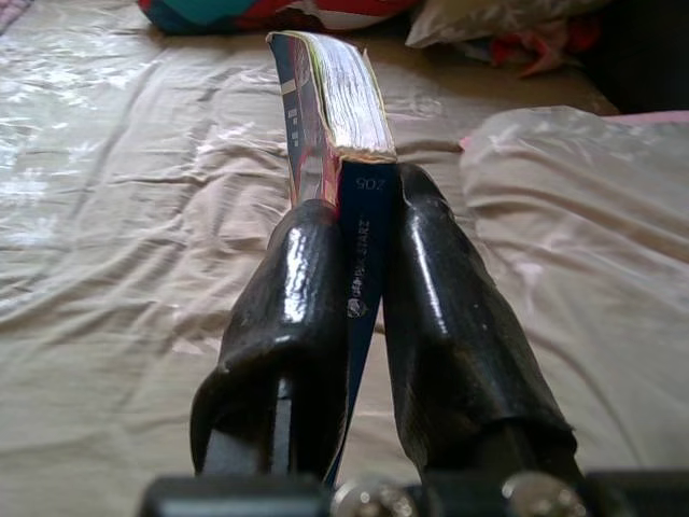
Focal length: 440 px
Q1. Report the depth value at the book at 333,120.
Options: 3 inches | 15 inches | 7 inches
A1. 3 inches

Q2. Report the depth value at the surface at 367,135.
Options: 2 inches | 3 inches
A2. 3 inches

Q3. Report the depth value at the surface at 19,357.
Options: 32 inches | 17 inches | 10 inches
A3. 17 inches

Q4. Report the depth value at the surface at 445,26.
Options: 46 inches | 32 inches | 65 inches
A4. 32 inches

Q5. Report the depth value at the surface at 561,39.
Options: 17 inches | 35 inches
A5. 35 inches

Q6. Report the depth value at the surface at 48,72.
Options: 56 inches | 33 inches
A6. 33 inches

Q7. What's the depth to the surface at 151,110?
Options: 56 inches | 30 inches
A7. 30 inches

